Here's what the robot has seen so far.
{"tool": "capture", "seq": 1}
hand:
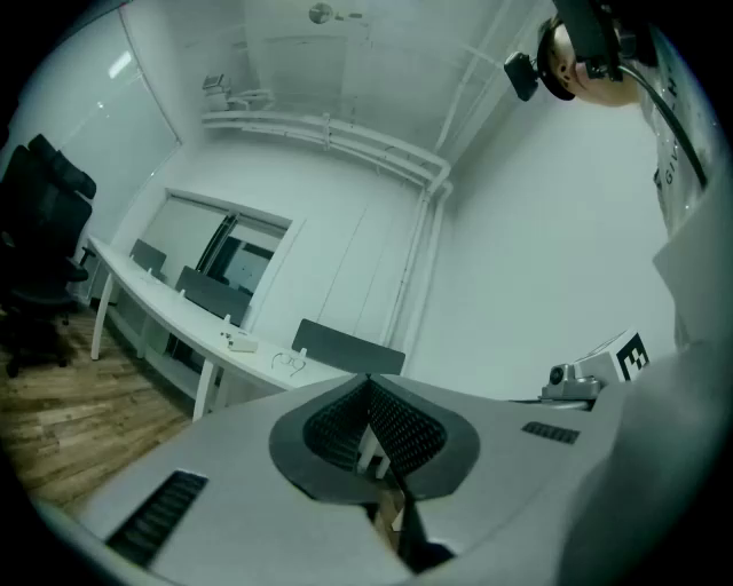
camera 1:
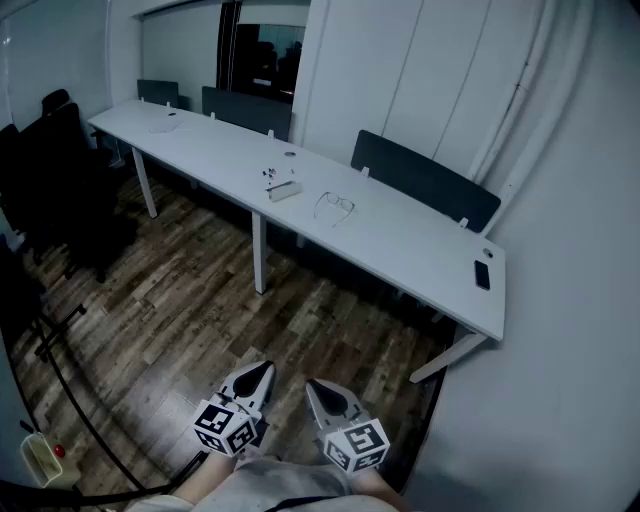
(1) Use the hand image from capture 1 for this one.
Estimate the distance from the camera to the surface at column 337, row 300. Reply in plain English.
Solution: The surface at column 337, row 300 sits 1.42 m from the camera.
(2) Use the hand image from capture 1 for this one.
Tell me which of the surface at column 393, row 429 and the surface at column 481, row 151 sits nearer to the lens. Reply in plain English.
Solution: Between the surface at column 393, row 429 and the surface at column 481, row 151, the lens is nearest to the surface at column 393, row 429.
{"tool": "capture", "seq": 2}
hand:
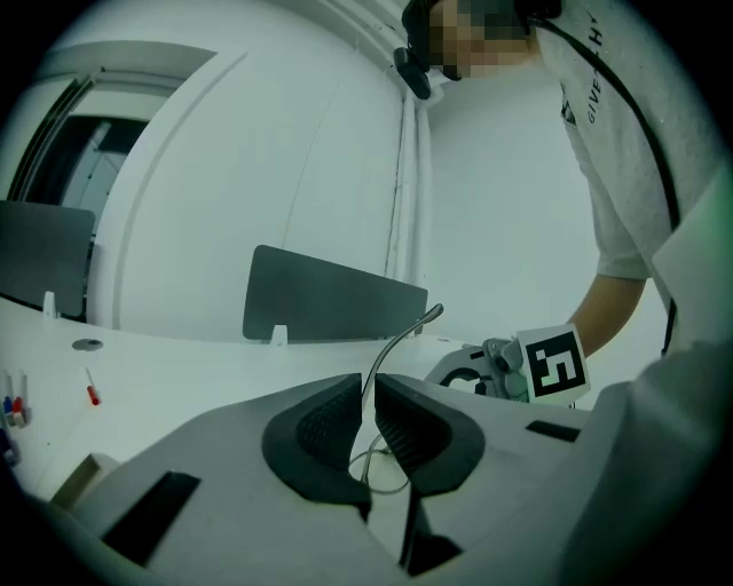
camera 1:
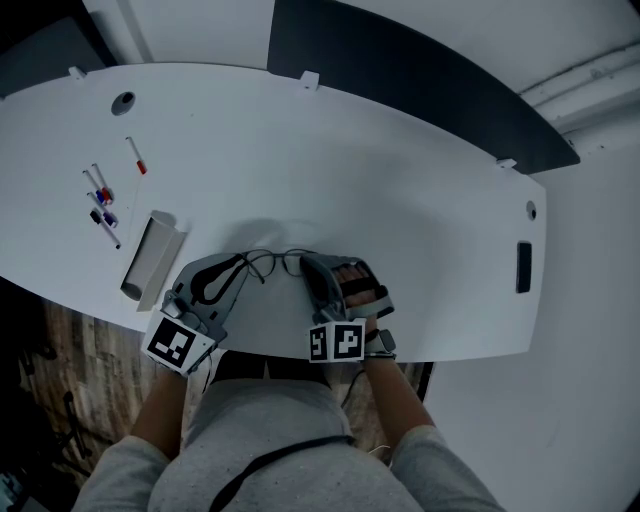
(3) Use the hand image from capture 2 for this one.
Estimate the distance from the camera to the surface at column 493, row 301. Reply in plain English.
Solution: The surface at column 493, row 301 appears at a camera distance of 0.85 m.
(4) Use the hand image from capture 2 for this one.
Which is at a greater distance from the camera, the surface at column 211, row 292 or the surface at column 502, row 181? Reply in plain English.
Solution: Comparing the surface at column 211, row 292 with the surface at column 502, row 181, the object at greater depth is the surface at column 502, row 181.
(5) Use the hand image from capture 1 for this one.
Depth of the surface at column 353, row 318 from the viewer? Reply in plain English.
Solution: Relative to the camera, the surface at column 353, row 318 sits at a depth of 1.41 m.
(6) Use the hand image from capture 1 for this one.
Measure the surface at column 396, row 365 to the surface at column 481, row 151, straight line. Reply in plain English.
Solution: The surface at column 396, row 365 and the surface at column 481, row 151 sit about 2.66 m from each other.
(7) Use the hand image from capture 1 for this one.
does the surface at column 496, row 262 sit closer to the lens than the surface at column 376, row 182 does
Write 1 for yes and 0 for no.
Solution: 1
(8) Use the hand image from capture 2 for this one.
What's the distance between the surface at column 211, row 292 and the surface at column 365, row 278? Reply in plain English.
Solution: The surface at column 211, row 292 and the surface at column 365, row 278 are 0.50 m apart.
